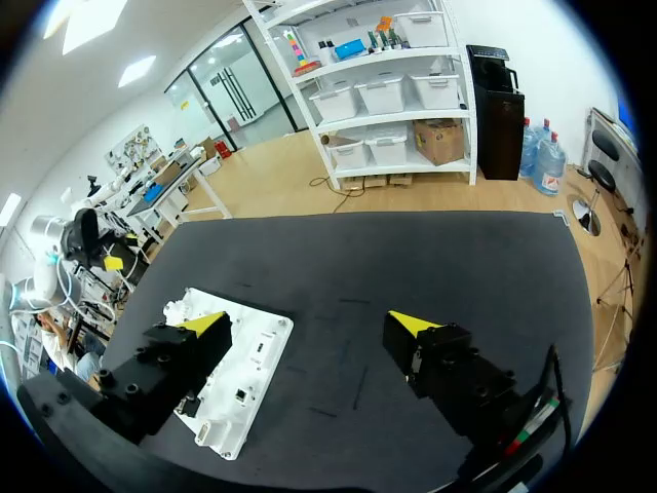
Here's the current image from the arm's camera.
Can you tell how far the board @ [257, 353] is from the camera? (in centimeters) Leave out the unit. 25.7
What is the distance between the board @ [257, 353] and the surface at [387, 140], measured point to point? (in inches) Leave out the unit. 56.8
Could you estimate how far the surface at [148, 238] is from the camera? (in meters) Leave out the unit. 2.404
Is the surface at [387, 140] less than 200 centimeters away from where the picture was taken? Yep
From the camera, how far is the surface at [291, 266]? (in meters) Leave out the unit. 0.381
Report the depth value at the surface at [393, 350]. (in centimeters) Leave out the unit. 9.4
